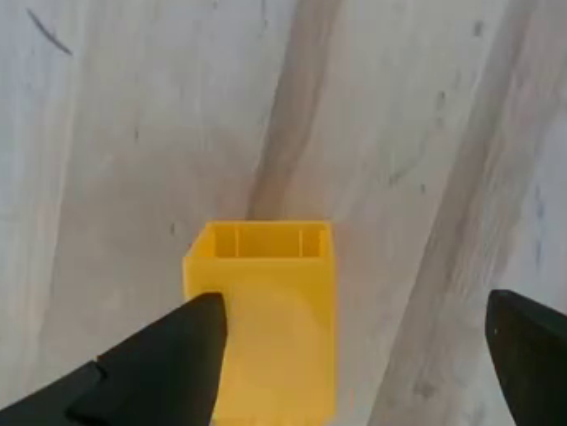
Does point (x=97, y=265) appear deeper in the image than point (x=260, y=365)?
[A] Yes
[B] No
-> [A]
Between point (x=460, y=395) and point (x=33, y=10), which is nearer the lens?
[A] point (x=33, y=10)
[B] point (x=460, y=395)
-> [A]
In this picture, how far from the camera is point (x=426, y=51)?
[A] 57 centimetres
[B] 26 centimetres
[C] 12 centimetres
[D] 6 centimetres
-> [C]
